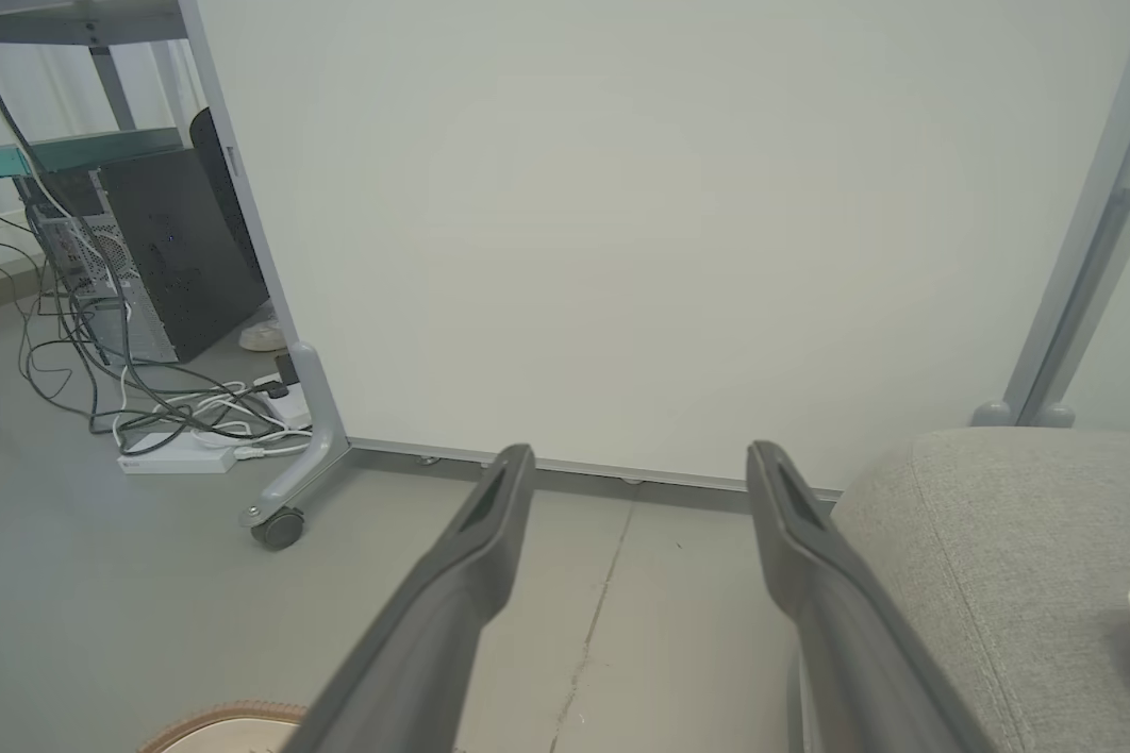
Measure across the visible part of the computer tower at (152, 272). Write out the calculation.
Real size ≈ 44.2 cm
Edges: (115, 161), (183, 361)
Size in pixels = √((183 − 115)² + (361 − 161)²) = 211 px
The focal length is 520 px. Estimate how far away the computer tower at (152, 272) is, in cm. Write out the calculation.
Depth = focal length × real size ÷ size in pixels = 520 × 44.2 ÷ 211 = 108.9 cm
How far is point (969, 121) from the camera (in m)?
0.483
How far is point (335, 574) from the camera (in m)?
0.665
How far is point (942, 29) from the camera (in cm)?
45.2
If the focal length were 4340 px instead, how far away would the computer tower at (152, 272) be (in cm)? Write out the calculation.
Depth = focal length × real size ÷ size in pixels = 4340 × 44.2 ÷ 211 = 909.1 cm
